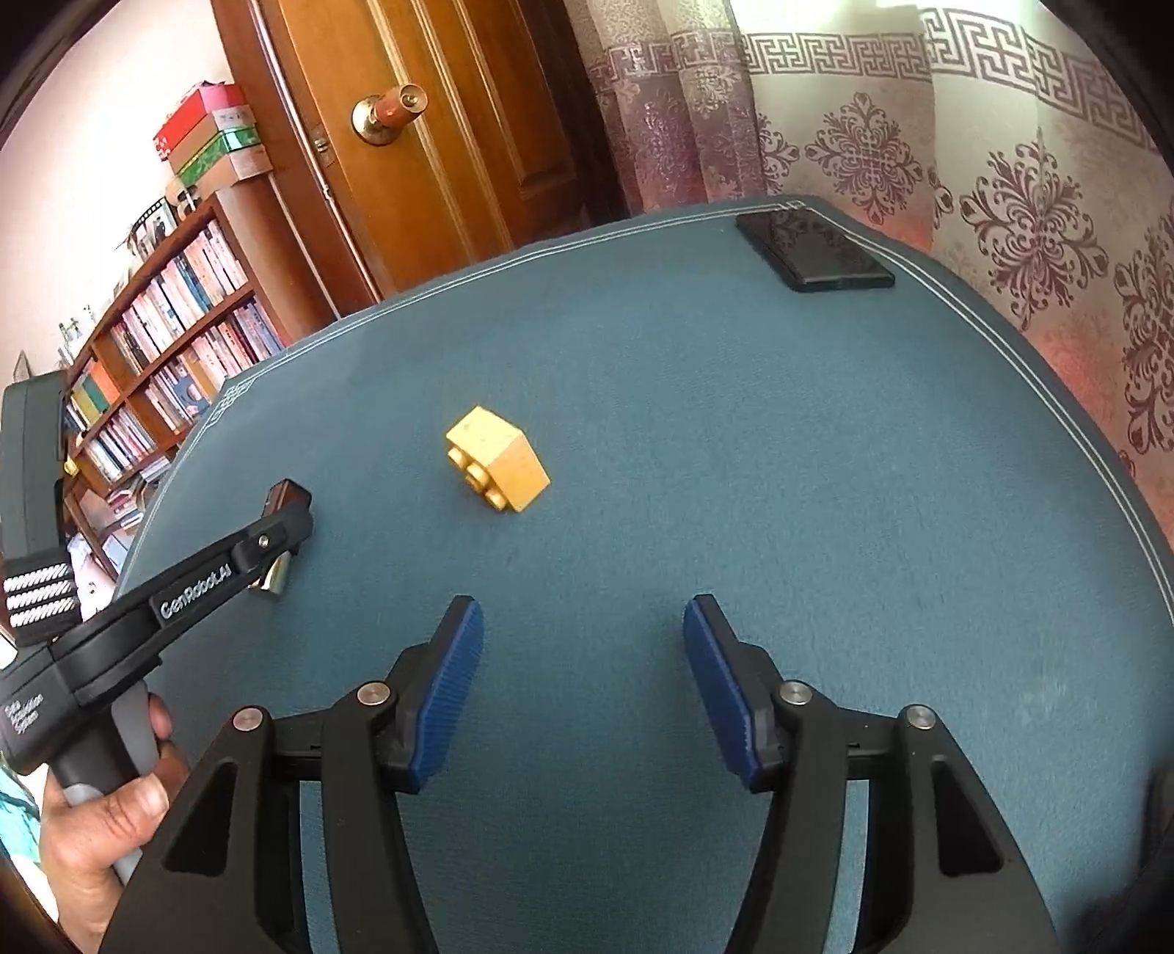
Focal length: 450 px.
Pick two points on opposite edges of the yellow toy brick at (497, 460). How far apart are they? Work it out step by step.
Actual span ≈ 4.3 cm
Endpoints: (459, 422), (535, 498)
Span in pixels = √((535 − 459)² + (498 − 422)²) = 107 px
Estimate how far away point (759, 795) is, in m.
0.09
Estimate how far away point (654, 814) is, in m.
0.10
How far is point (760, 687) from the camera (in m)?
0.08
